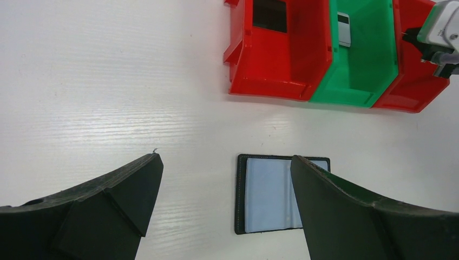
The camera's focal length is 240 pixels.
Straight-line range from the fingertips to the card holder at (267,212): 202 millimeters.
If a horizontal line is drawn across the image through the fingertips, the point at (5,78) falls above it.
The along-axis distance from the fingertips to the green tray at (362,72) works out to 239 millimeters.
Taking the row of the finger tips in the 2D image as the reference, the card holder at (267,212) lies below it.
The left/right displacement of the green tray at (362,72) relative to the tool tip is 215 millimeters right.
